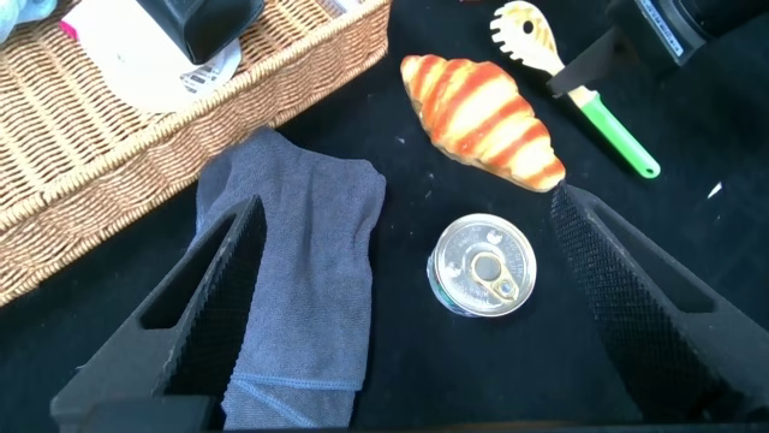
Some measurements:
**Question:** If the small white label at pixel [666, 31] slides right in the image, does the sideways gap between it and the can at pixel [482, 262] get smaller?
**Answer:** no

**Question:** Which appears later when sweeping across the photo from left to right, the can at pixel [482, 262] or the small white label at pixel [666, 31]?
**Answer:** the small white label

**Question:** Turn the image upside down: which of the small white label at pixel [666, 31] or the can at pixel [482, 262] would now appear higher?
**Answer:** the can

